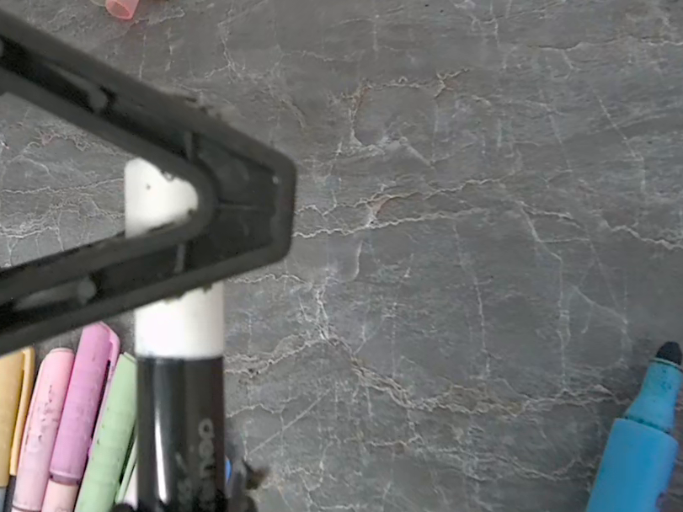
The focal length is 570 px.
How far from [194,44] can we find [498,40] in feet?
0.427

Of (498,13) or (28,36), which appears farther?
(498,13)

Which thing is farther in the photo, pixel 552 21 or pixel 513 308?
pixel 552 21

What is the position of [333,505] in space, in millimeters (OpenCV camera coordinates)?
(-5, 78, 204)

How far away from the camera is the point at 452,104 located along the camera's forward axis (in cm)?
24.1

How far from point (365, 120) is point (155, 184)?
164 millimetres

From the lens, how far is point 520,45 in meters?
0.244

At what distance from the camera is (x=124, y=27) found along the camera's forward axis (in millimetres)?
274

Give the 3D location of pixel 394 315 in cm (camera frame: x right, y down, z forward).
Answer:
(1.6, 1.9, 22.0)

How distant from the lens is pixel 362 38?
25.4 cm

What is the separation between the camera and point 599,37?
0.242 m

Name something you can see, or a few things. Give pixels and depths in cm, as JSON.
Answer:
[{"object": "black marker", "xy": [180, 427], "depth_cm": 8.6}]

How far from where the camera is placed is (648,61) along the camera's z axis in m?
0.237

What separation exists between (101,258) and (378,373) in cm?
14.9

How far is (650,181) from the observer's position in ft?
0.739

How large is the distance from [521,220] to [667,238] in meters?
0.041

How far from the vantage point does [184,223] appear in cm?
8.4

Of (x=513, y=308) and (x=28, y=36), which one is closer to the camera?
(x=28, y=36)
